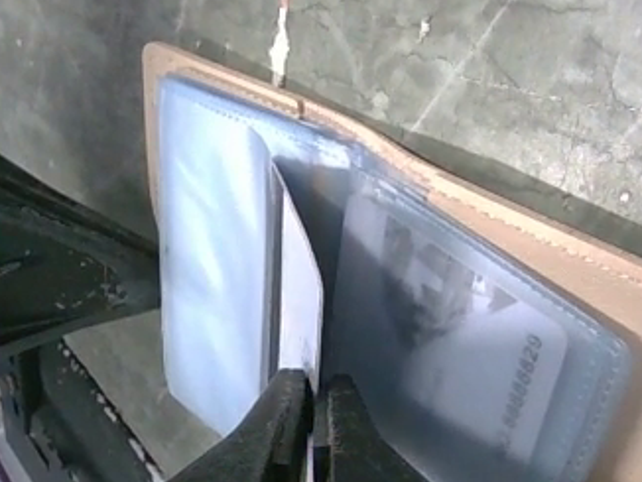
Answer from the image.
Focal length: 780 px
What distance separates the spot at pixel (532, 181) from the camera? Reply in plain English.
From the viewpoint of this photo, the spot at pixel (532, 181) is 127 mm away.
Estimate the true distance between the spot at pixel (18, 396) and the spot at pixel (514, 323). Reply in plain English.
distance from the spot at pixel (18, 396) to the spot at pixel (514, 323) is roughly 308 mm
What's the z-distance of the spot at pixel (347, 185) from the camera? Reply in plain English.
The spot at pixel (347, 185) has a depth from the camera of 155 mm.
